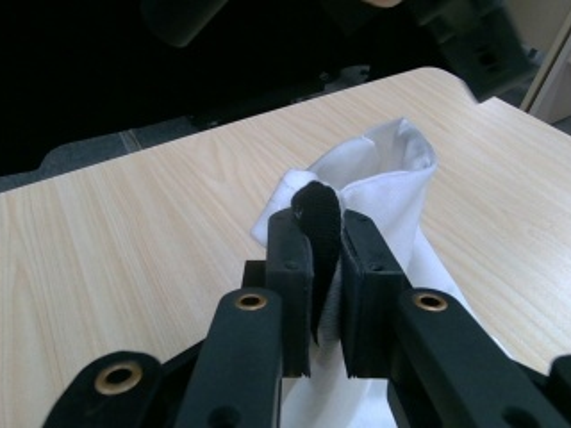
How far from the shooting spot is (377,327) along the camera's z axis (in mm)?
77

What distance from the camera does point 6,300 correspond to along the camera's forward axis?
0.852ft

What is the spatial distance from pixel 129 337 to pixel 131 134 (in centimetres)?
138.0

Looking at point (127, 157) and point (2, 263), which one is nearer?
point (2, 263)

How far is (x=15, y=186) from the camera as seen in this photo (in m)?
1.32

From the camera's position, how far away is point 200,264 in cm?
28.6

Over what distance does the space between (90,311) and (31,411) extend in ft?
0.21

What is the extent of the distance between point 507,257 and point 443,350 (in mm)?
284

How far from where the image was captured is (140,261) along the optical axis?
11.32 inches

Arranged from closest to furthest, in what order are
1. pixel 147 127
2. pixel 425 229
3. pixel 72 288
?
pixel 72 288 < pixel 425 229 < pixel 147 127

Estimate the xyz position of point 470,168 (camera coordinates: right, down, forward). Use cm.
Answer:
(17.9, -4.4, 37.7)

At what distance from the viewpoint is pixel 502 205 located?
0.34 metres

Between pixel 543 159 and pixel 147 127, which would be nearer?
pixel 543 159

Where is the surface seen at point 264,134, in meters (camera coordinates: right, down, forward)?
(-0.021, -0.083, 0.406)

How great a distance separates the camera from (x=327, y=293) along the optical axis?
8.8 cm

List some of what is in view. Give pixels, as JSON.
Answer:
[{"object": "white bag", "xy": [384, 168]}]

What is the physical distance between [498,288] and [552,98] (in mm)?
1750

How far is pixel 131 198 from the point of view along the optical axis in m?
0.33
